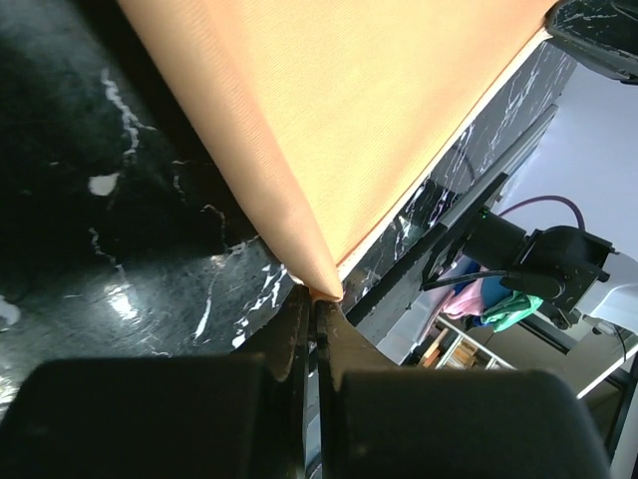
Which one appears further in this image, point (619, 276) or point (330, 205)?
point (619, 276)

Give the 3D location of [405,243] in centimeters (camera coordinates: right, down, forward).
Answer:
(7.0, 0.1, 32.0)

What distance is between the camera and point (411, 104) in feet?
0.51

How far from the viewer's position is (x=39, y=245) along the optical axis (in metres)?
0.08

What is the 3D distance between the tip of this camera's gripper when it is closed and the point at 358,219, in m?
0.04

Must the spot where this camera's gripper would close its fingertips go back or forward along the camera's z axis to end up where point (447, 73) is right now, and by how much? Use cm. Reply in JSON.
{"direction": "forward", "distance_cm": 1.8}

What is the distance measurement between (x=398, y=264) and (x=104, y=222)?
321 millimetres

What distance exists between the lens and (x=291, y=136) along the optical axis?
0.377ft

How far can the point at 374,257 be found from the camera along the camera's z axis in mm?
271

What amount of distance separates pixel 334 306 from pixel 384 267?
19.8 cm

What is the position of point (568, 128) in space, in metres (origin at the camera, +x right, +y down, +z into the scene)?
(0.404, -0.187, 0.625)

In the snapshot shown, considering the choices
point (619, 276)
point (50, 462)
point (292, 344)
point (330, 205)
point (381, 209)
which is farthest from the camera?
point (619, 276)

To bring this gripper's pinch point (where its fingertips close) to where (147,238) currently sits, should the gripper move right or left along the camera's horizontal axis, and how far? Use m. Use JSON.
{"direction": "left", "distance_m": 0.043}

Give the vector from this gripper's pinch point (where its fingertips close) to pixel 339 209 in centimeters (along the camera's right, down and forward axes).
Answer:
(0.9, -3.3, 0.3)

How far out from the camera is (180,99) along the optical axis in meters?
0.08

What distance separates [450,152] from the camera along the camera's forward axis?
0.908 ft

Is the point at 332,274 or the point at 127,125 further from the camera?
the point at 332,274

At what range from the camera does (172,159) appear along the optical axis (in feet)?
0.30

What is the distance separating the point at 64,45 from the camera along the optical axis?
0.209ft

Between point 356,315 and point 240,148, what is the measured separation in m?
0.26

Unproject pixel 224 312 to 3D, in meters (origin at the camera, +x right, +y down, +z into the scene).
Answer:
(-0.038, 0.027, 0.152)

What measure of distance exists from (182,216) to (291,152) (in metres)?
0.04

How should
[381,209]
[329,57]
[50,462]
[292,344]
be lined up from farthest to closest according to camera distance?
[381,209] > [329,57] > [292,344] > [50,462]

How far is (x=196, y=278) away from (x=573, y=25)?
0.24 metres

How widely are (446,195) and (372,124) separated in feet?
0.71

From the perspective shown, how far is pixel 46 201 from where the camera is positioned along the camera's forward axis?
7.5cm
